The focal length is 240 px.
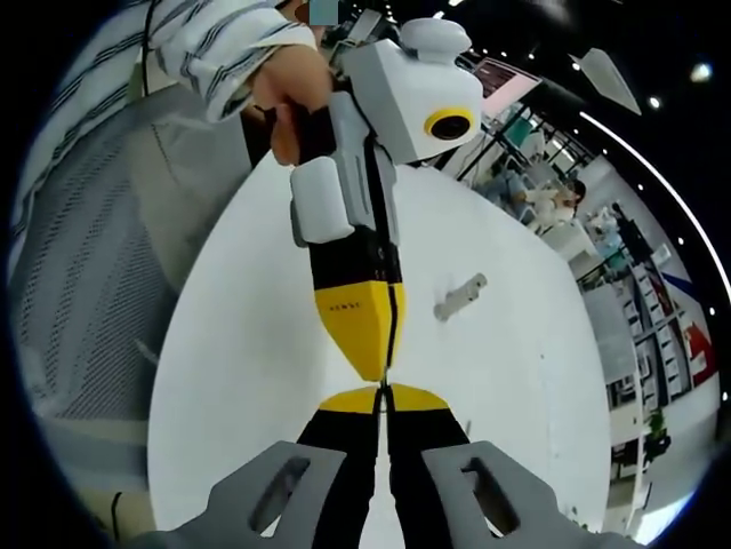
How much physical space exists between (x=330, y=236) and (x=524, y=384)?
1.343ft

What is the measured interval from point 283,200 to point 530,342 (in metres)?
0.494

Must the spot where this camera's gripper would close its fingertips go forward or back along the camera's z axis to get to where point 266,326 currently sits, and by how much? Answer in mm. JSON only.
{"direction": "forward", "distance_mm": 84}

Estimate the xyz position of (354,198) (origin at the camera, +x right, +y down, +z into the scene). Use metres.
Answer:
(-0.009, -0.031, 0.089)

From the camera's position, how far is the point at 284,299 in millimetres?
233

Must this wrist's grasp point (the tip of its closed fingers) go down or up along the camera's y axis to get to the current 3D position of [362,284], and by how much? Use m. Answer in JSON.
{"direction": "up", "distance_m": 0.060}

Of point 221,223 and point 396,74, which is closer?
point 396,74

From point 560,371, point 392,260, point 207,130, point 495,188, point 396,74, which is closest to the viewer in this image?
point 396,74

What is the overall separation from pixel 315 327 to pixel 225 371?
100mm

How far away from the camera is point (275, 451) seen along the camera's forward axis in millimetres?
50

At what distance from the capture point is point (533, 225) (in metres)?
1.834

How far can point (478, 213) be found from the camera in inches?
22.30

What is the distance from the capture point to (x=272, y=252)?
9.97 inches

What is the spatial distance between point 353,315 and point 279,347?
0.148 metres

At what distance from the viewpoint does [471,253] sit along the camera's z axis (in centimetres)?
44.4

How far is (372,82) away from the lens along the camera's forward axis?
81mm

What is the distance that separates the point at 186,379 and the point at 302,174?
196 millimetres

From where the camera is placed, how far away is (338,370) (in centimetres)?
22.1

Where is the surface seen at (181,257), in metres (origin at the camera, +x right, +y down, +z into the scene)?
(-0.218, -0.024, 0.202)

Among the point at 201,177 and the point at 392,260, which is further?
the point at 201,177

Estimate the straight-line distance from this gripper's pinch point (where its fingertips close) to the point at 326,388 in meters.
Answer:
0.104

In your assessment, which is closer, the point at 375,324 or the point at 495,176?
the point at 375,324

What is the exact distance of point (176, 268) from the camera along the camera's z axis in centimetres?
19.6

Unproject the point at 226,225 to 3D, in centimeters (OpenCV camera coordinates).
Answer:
(-17.8, -6.3, 24.0)

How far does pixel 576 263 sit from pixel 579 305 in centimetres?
303.3

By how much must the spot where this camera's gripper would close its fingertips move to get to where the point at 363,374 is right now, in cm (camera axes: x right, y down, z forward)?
(-1.0, -2.0, -2.6)

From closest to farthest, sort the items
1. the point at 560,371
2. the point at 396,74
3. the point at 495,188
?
the point at 396,74
the point at 560,371
the point at 495,188
